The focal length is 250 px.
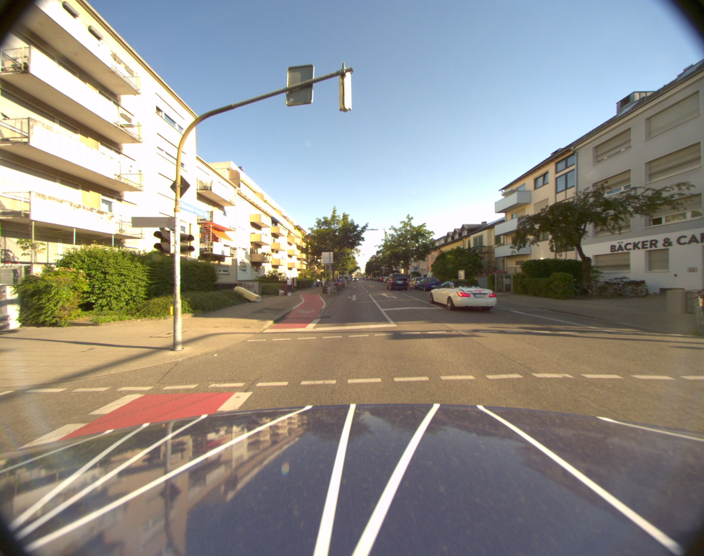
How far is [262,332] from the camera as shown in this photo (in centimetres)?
853

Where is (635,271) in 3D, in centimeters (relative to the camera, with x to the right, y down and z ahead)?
(1888, -60, 1652)

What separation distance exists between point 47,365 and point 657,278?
89.8 feet

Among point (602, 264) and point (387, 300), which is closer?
point (387, 300)

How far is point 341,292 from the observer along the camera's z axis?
2663 cm

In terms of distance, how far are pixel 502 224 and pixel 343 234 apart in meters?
18.7

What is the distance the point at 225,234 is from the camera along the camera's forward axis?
25.6 m

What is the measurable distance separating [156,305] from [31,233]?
5.17 m

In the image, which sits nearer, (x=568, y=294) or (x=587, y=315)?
(x=587, y=315)

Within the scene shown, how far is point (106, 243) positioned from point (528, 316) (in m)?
21.0

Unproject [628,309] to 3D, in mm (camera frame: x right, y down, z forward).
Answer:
(11355, 1173, 10222)

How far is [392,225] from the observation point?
3764 cm

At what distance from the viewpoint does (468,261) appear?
30.9m

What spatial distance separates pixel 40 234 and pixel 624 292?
95.5 feet

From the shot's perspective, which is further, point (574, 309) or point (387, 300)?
point (387, 300)

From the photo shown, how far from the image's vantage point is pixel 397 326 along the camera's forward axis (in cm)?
800

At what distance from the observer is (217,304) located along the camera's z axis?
12350 mm

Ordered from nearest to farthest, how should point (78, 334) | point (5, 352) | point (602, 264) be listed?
point (5, 352) < point (78, 334) < point (602, 264)

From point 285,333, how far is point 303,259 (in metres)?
60.9

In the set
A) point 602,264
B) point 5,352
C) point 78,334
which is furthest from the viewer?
point 602,264

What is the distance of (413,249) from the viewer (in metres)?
37.0

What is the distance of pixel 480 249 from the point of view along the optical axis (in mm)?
35821

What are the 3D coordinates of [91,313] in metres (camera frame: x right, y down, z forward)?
(-10.58, 1.32, 10.00)
